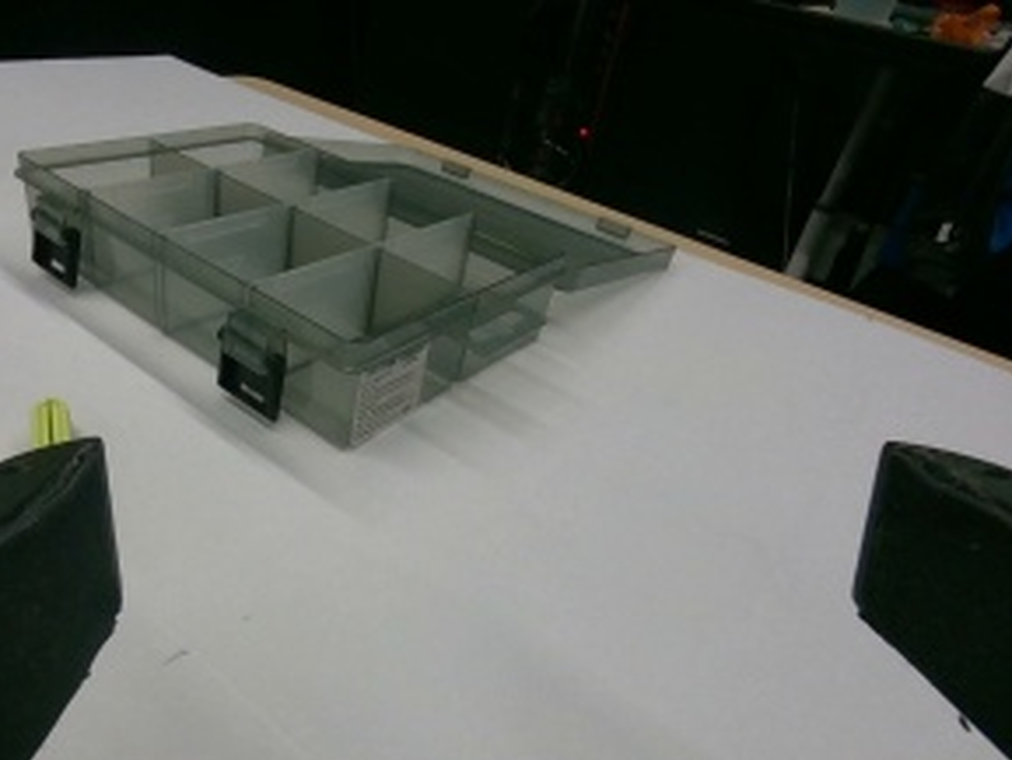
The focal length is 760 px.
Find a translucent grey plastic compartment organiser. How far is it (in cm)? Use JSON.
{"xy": [351, 271], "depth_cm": 28.3}
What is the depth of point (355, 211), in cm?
34.5
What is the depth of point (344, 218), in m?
0.341
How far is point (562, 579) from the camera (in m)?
0.218
